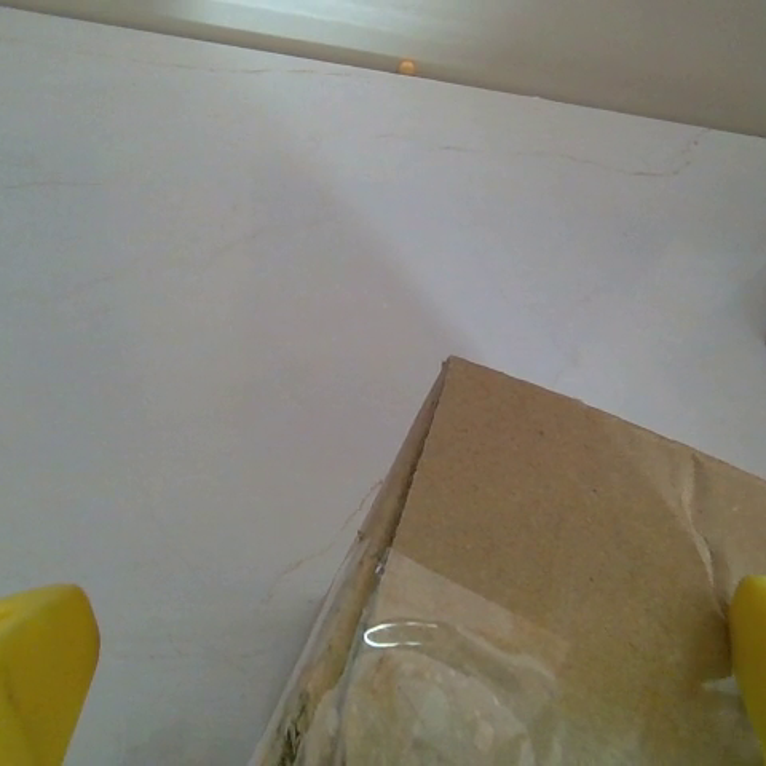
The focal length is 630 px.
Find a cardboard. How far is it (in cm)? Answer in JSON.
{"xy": [549, 557], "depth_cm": 9.6}
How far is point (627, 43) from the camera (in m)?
0.45
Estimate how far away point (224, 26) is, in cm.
41.3
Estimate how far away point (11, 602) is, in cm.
8.5
